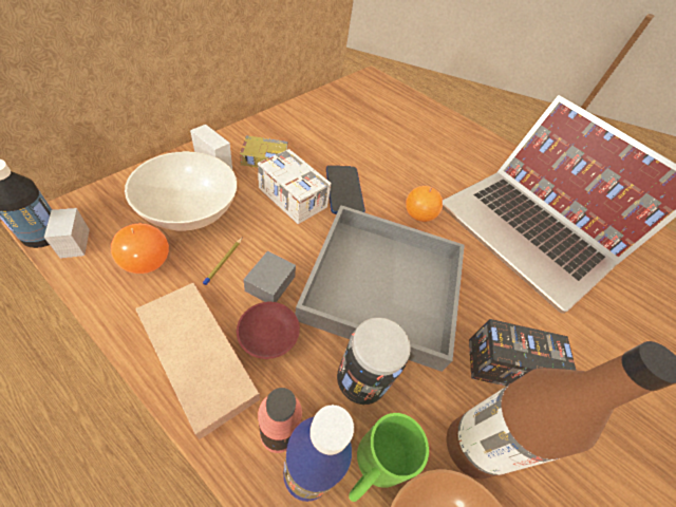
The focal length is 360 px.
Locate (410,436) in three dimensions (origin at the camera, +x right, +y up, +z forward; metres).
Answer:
(0.088, -0.222, 0.441)

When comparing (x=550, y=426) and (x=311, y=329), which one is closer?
(x=550, y=426)

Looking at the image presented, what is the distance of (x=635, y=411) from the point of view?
1.808 ft

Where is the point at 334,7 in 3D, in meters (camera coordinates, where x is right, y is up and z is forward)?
(-0.010, 0.692, 1.025)

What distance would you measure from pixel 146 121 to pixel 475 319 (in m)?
0.794

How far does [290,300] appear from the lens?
583 millimetres

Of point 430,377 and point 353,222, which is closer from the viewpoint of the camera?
point 430,377

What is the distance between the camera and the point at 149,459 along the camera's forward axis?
1.052 meters

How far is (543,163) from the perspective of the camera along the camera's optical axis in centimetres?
79.0

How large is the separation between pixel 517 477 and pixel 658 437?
244 mm

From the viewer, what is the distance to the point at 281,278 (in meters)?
0.564

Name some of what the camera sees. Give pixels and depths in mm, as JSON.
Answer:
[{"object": "laptop", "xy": [568, 203], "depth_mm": 769}, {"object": "box", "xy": [515, 352], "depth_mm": 500}, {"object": "jar", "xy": [373, 360], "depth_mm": 408}]

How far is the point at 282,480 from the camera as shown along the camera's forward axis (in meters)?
0.433

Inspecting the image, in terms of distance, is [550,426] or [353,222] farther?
[353,222]

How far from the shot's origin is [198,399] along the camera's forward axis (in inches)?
17.54

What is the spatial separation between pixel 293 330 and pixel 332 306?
0.077 meters

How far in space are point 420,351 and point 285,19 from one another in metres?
0.875

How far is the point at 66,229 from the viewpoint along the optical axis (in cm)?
54.4
